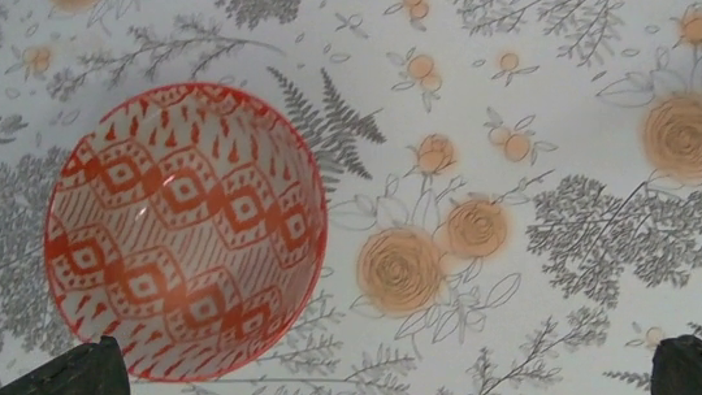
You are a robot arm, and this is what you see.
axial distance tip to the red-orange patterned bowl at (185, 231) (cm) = 15.6
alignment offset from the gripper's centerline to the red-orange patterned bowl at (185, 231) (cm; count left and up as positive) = [9.4, -6.9]
